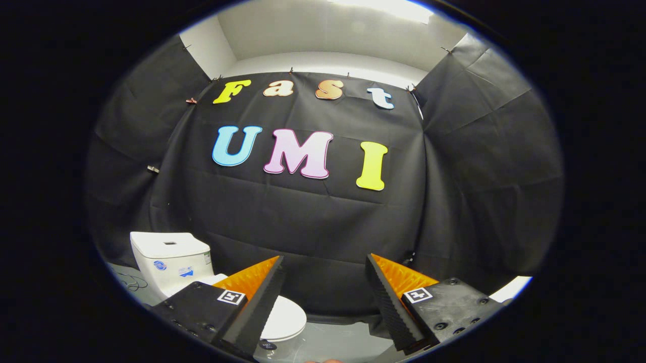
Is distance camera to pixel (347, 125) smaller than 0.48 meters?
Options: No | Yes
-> No
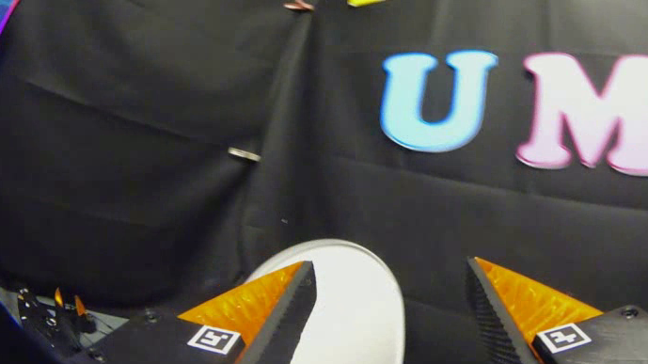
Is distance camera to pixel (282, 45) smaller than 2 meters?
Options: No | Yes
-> Yes
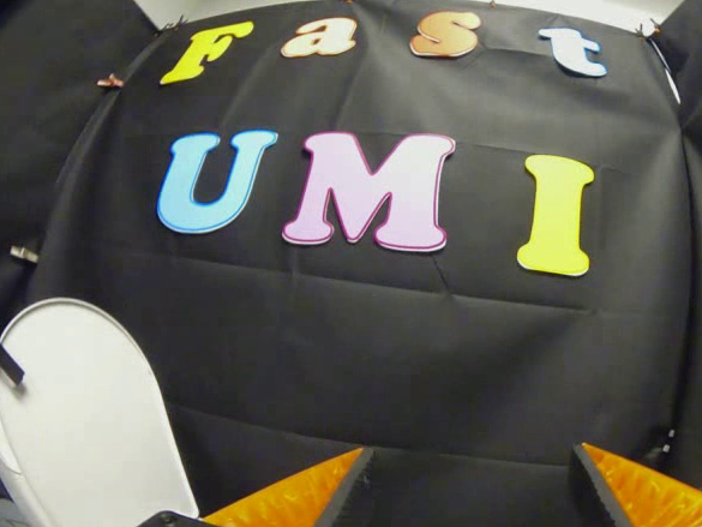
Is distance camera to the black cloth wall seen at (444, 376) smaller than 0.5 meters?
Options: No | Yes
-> No
